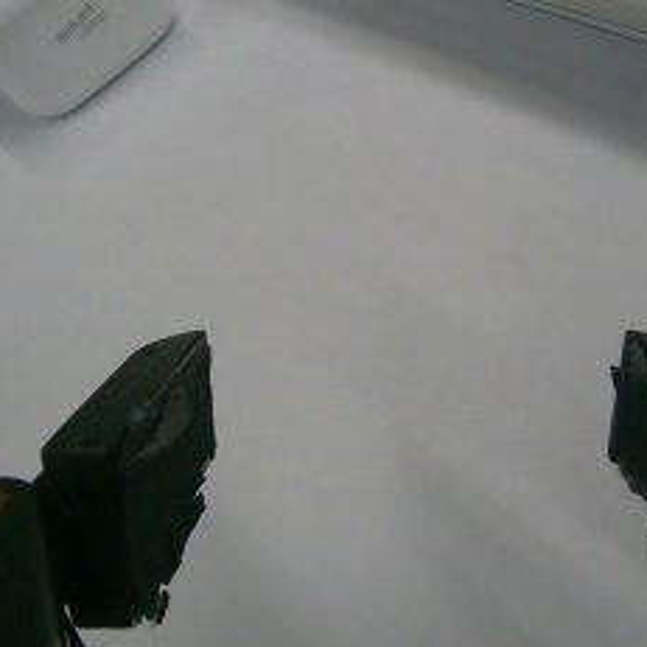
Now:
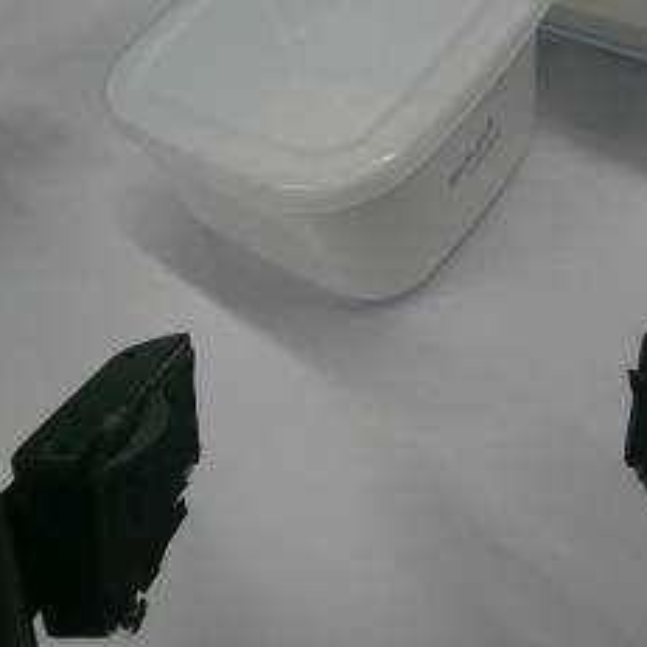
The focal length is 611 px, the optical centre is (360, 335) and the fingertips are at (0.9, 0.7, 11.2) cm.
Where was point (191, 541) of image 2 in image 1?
[213, 532]
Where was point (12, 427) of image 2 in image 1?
[57, 406]
